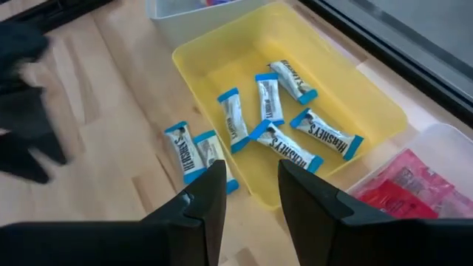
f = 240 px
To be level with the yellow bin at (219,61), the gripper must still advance 31 cm.
